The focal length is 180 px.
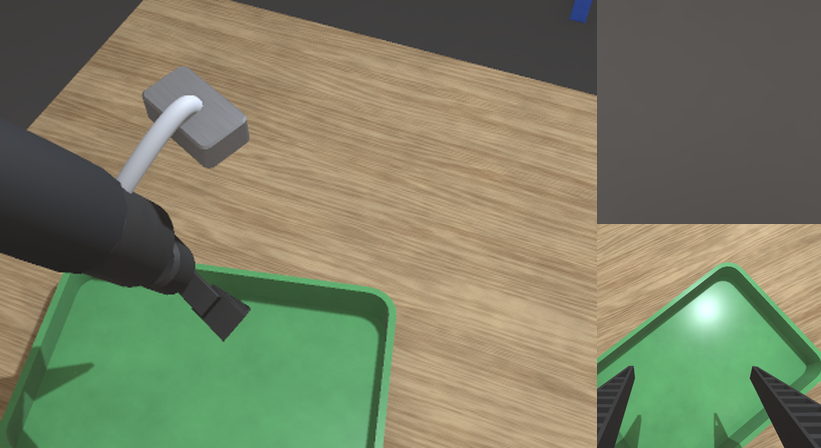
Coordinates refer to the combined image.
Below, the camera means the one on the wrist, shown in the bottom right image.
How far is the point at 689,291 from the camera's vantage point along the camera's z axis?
0.904ft

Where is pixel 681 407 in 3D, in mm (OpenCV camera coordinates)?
(-46, 113, 282)

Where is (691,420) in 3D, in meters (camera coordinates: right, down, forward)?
(-0.030, 0.133, 0.281)

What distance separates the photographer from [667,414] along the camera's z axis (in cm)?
27.8

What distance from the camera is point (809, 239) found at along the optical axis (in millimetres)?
353

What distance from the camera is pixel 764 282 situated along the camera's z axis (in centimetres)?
33.1

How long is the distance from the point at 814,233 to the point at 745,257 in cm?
13.3

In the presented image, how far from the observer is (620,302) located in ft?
0.98

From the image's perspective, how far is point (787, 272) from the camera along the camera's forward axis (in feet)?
1.11

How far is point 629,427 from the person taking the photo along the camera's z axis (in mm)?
268

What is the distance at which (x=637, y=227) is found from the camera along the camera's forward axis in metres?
0.32
